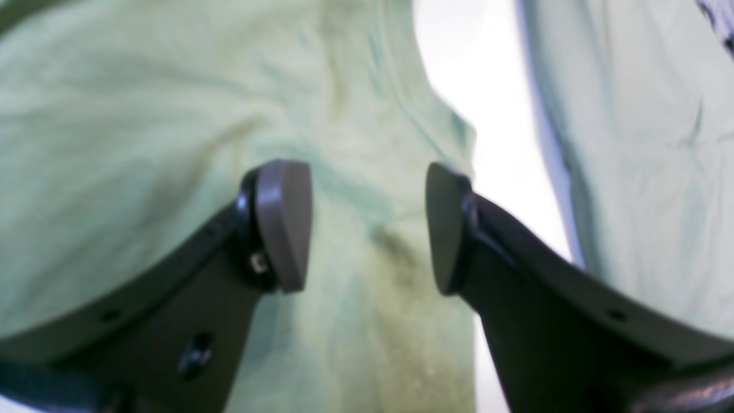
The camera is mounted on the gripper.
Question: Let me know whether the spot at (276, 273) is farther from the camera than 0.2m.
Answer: No

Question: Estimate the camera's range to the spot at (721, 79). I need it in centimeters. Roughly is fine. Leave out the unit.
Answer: 30

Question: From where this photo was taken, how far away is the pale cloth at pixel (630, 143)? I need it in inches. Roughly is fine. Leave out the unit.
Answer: 10

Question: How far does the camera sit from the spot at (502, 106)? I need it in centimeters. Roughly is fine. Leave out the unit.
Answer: 22

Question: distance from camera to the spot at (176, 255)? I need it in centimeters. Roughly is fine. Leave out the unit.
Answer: 7

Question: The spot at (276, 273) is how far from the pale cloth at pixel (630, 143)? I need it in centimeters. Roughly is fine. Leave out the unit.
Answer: 28

